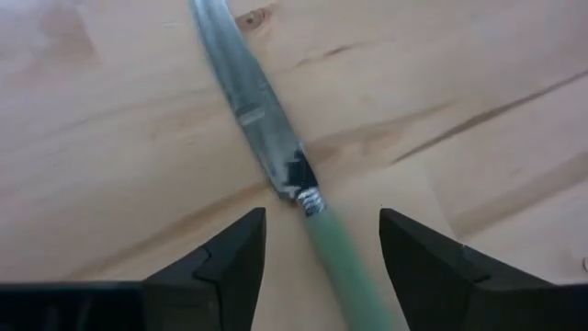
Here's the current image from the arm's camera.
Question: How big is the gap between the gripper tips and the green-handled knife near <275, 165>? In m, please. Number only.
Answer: 0.033

